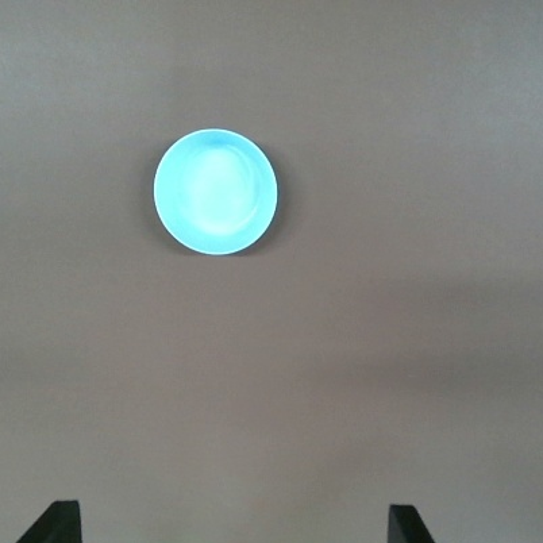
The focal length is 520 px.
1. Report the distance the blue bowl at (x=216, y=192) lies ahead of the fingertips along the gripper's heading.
Around 16.2 inches
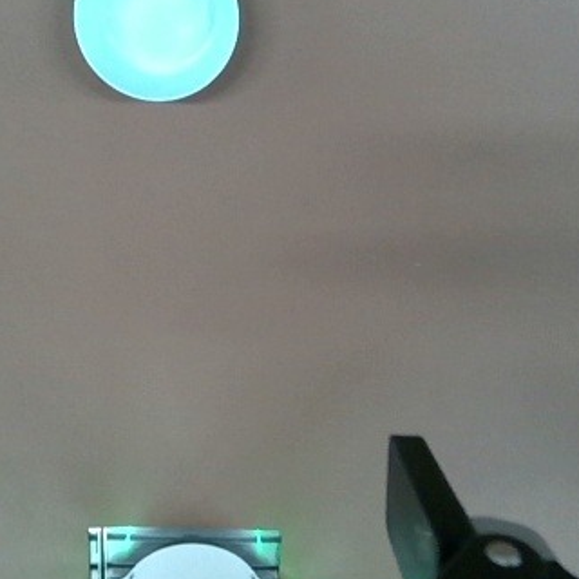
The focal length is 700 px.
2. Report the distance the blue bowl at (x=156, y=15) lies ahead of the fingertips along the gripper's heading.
Around 16.1 inches
